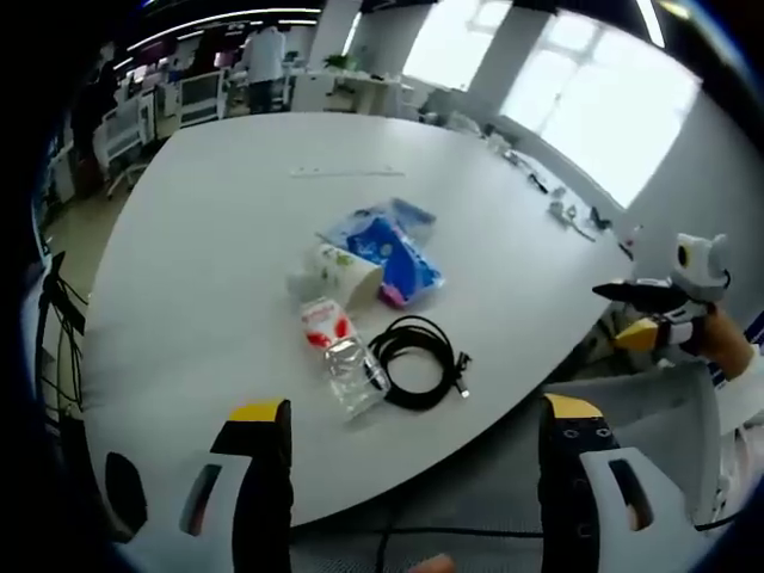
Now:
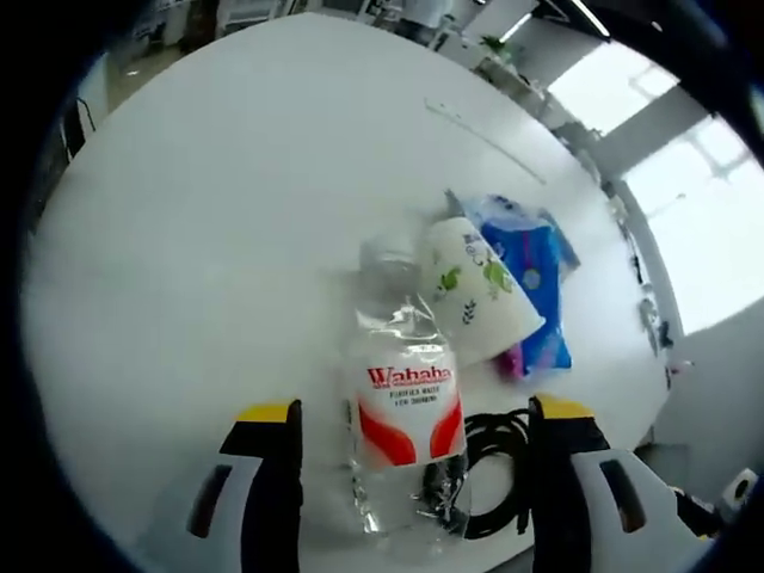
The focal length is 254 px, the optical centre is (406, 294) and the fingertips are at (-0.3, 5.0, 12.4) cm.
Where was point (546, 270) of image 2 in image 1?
[392, 240]
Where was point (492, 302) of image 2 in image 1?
[345, 273]
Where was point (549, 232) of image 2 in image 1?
[380, 219]
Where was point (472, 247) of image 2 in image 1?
[329, 255]
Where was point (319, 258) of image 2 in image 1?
[262, 300]
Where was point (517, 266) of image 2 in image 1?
[376, 247]
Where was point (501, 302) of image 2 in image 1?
[349, 270]
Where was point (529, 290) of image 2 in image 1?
[387, 256]
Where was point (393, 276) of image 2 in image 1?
[299, 285]
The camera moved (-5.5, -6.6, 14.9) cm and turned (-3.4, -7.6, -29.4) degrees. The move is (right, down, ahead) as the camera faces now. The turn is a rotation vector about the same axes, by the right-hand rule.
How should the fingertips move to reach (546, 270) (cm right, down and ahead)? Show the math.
In image 1: (392, 240)
Lens distortion: too large to triangulate
Estimated depth ~ 20.5 cm
Right of the camera ~ 12.6 cm
Down from the camera ~ -2.2 cm
Offset = (right, down, depth) - fingertips = (12.6, -2.2, 20.5) - (-0.3, 5.0, 12.4) = (12.9, -7.2, 8.1) cm
Between the fingers? no
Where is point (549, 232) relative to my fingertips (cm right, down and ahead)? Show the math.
In image 1: (380, 219)
Lens distortion: too large to triangulate
Estimated depth ~ 19.5 cm
Right of the camera ~ 12.7 cm
Down from the camera ~ -5.5 cm
Offset = (right, down, depth) - fingertips = (12.7, -5.5, 19.5) - (-0.3, 5.0, 12.4) = (13.0, -10.5, 7.1) cm
Between the fingers? no
